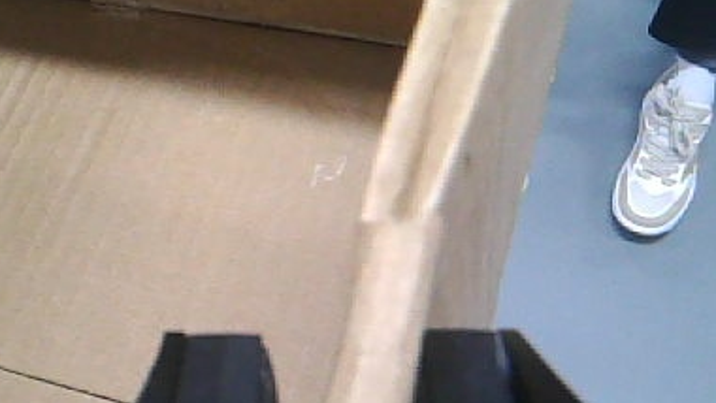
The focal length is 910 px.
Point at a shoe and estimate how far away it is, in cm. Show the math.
Pixel: (656, 183)
Edge pixels: (635, 142), (698, 163)
Span in the image = √((698 − 635)² + (163 − 142)²) = 66 px
Actual span ≈ 7.3 cm
Depth = focal length × actual span ÷ span in the image = 910 × 7.3 ÷ 66 = 100.7 cm
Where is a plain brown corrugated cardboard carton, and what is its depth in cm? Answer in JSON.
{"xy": [178, 46], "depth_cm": 35.3}
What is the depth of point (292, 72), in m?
0.340
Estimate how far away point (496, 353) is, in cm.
10.2
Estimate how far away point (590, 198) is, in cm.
105.6
